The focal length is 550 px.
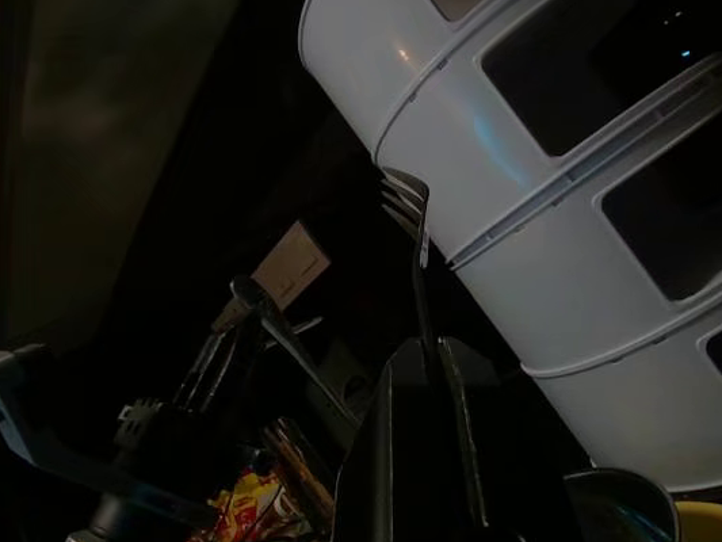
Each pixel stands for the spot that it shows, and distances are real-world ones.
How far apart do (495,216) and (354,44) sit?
150mm

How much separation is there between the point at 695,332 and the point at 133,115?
56.0cm

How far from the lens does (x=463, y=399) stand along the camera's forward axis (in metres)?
0.078

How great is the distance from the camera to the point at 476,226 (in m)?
0.369

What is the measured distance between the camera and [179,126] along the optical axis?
67.6 centimetres

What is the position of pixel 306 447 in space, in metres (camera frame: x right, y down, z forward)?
(-0.057, 0.186, 0.577)

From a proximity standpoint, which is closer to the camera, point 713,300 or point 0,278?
point 713,300

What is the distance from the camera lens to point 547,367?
378mm

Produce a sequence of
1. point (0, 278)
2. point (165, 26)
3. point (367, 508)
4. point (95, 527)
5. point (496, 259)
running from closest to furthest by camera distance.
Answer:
point (367, 508) → point (95, 527) → point (496, 259) → point (165, 26) → point (0, 278)

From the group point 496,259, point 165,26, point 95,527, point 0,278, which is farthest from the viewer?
point 0,278

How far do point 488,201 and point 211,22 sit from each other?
0.371 m

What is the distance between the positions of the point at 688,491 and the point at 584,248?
16.5 cm

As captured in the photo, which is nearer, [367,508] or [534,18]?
[367,508]

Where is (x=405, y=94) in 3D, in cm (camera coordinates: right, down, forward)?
(3.0, -11.6, 36.3)

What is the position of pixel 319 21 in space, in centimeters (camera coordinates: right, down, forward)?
(-2.9, -17.2, 38.2)

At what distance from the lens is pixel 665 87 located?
0.315 m

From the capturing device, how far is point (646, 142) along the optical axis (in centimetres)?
31.2

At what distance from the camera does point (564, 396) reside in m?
0.379

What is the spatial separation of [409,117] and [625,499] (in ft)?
0.856

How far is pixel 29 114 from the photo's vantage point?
48.1 centimetres

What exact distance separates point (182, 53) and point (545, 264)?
16.93 inches

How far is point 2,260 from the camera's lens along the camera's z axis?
2.143 ft

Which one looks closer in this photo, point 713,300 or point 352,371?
point 713,300
